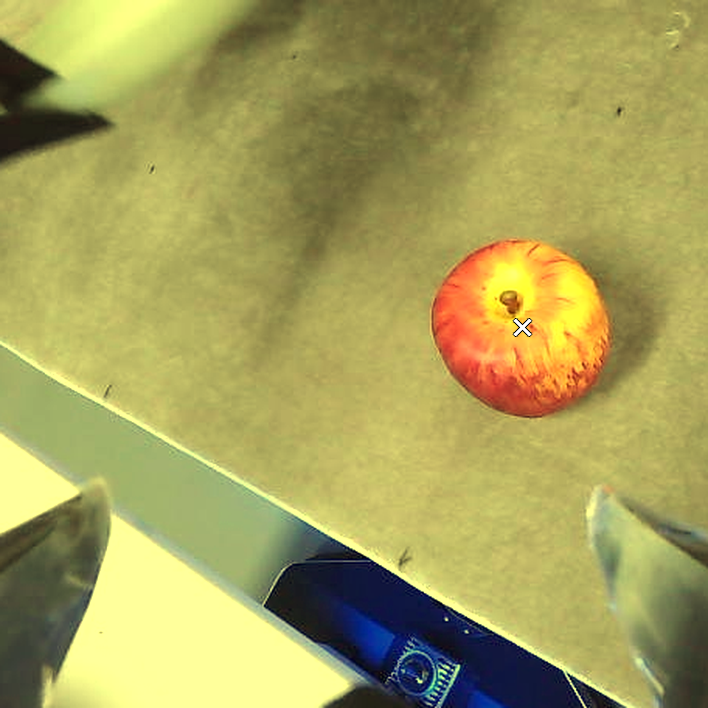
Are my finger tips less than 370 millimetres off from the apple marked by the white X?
Yes
